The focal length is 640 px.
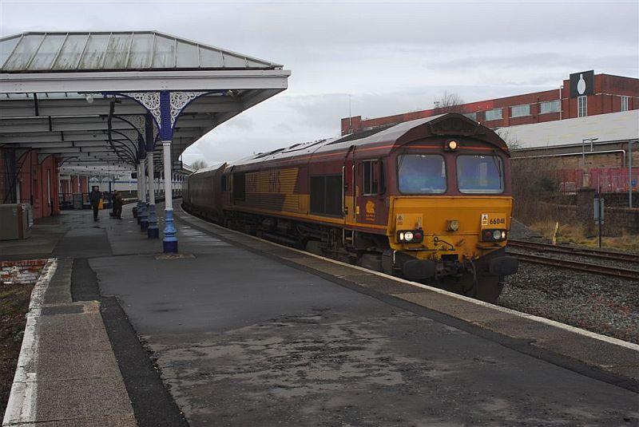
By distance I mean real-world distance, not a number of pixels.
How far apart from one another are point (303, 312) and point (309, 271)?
386cm

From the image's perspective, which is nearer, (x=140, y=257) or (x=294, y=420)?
(x=294, y=420)

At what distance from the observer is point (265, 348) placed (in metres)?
6.64

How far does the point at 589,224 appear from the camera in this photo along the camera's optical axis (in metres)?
29.3

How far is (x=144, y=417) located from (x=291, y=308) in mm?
4110

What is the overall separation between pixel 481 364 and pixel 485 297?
6.01 meters

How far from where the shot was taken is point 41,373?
5.79 meters

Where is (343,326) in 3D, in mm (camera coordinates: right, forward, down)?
(281, 7645, 1343)

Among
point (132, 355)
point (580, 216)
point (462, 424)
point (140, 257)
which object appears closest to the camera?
point (462, 424)

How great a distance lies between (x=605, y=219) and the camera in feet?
95.6

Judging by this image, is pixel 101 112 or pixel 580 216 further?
pixel 580 216

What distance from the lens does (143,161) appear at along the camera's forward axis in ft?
88.6

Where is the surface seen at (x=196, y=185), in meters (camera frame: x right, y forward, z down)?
(-7.37, 38.53, -1.68)

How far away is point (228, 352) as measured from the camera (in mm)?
6520

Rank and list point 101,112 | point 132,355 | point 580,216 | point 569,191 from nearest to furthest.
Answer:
1. point 132,355
2. point 101,112
3. point 580,216
4. point 569,191

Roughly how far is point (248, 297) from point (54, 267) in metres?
6.10

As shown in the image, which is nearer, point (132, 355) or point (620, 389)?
point (620, 389)

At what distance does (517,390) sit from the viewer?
5.23 meters

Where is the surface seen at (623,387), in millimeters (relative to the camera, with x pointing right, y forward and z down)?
(2523, 5320, 1445)

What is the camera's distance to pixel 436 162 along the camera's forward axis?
11.5 meters

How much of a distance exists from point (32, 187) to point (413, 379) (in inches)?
1275

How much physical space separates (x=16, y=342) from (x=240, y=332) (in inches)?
126

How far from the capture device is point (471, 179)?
1166 centimetres
